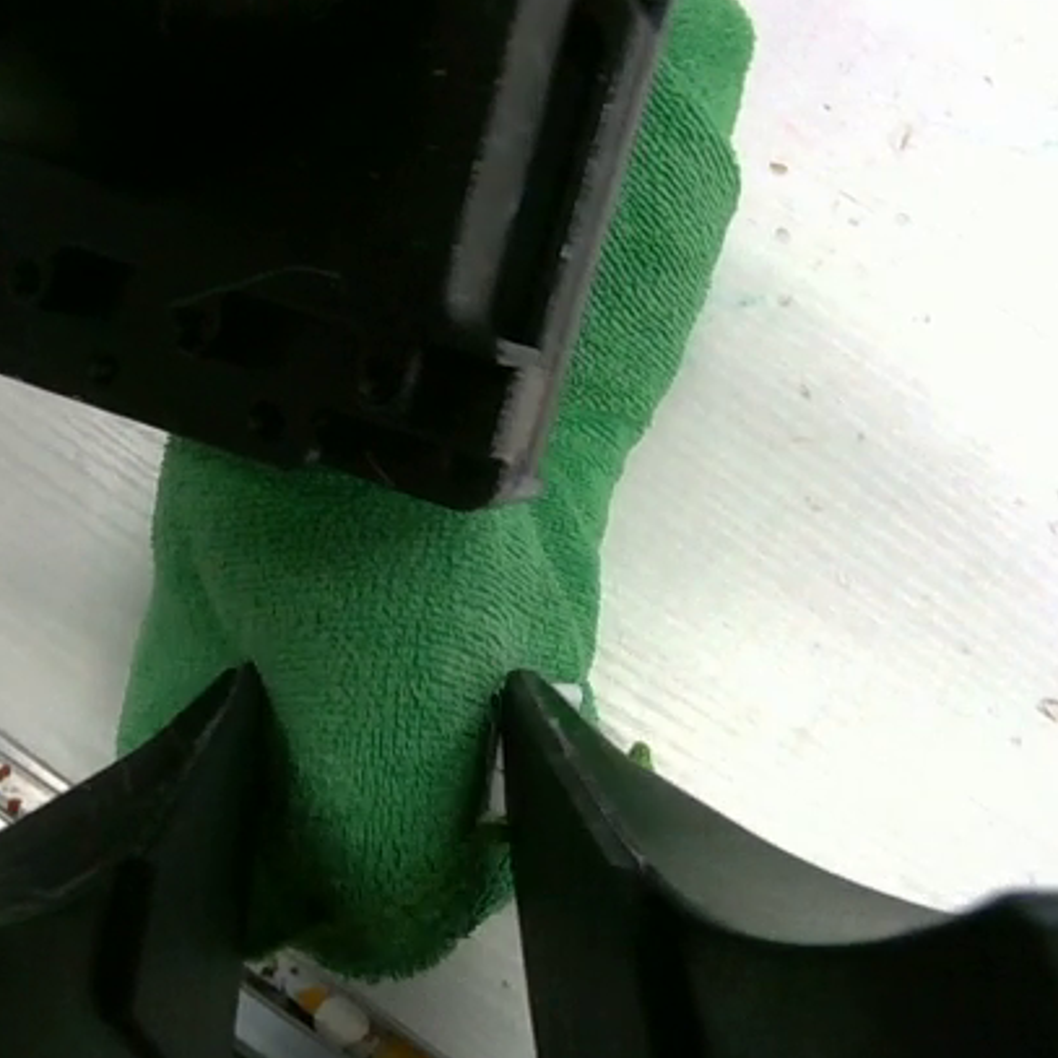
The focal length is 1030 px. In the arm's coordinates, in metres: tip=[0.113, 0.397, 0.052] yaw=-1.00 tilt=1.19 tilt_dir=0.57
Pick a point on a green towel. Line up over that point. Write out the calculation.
Green towel: at (386, 612)
Spot straight below the gripper: (383, 700)
Error right in the picture ≈ 0.001 m
Error up in the picture ≈ 0.007 m
Picture right, in the arm's axes = (cos(yaw), sin(yaw)) = (cos(-1.00), sin(-1.00)) = (0.540, -0.841)
Picture up, in the arm's axes = (-sin(yaw), cos(yaw)) = (0.841, 0.540)
Move = error right × picture right + error up × picture up = 0.001 × (0.540, -0.841) + 0.007 × (0.841, 0.540) = (0.006, 0.003) m
New position = tip + move = (0.113, 0.397) + (0.006, 0.003) = (0.119, 0.400) m
Length of the move = √(0.006² + 0.003²) = 0.007 m
Lined up before the move (within 0.02 m)? 0.007 < 0.02, so yes
